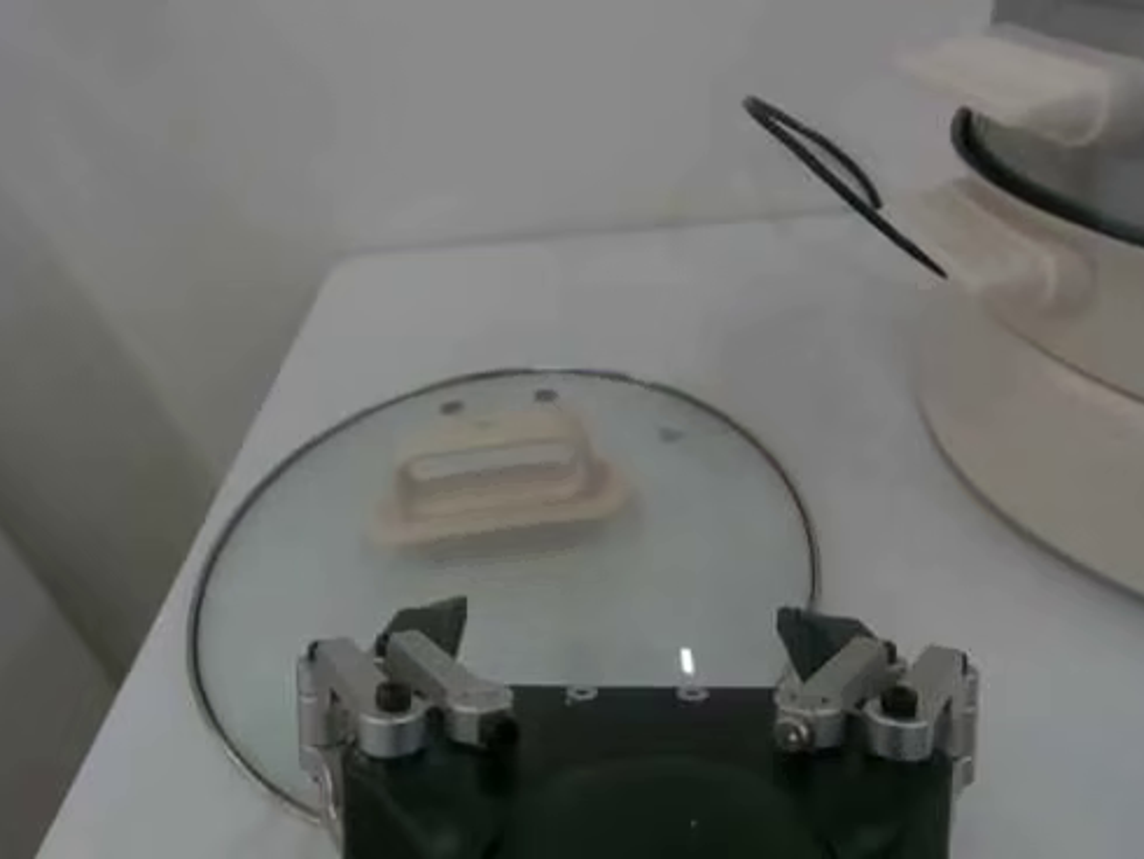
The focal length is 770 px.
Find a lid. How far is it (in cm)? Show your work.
Pixel: (556, 493)
Edge pixels: (189, 646), (789, 483)
Size in pixels = sqrt((789 - 189)**2 + (646 - 483)**2) = 622 px
Real size ~ 28.5 cm
Distance from the camera = focal length * real size / size in pixels = 770 * 28.5 / 622 = 35.3 cm
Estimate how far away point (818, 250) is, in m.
0.575
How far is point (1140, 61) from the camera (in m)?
0.236
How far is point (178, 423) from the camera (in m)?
0.721
